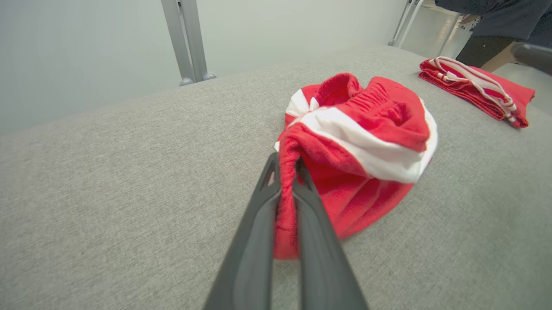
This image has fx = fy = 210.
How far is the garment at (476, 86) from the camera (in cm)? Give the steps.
True size ≈ 5.6 cm
Edges: (471, 102), (483, 70)
Size in pixels = √((483 − 471)² + (102 − 70)²) = 34 px
Depth = focal length × true size ÷ size in pixels = 210 × 5.6 ÷ 34 = 34.6 cm
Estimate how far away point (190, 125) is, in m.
0.249
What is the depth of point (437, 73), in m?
0.376
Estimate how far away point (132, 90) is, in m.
0.552
